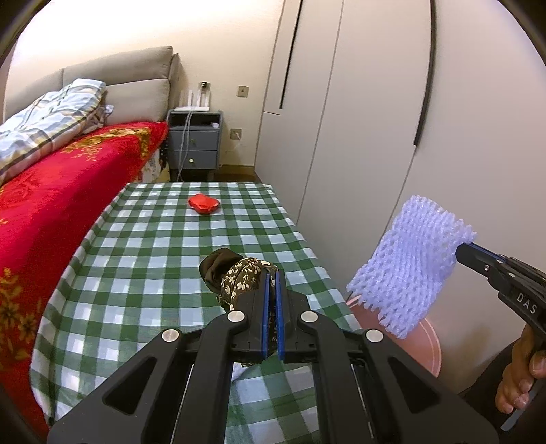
(1) Is pixel (397, 71) more remote from the camera than pixel (379, 292)? Reply YES or NO.
Solution: YES
(2) Let me know the depth of pixel (253, 155). [mm]
Solution: 1654
(3) So how far away from us is pixel (274, 98) in this picture in mm?
Solution: 1209
(4) Range to pixel (196, 128) in mm?
Solution: 1096
(5) How far back from the lens is pixel (400, 277) in mm?
Solution: 175
(6) Based on this photo, what's the distance between pixel (231, 395) and pixel (274, 98) in mm?
Solution: 1449
(7) Please report the distance between the lens and pixel (231, 395). [mm]
Solution: 171
(8) What's the as-the-crow-flies distance from pixel (253, 155) to pixel (397, 71) in mm?
Solution: 1395
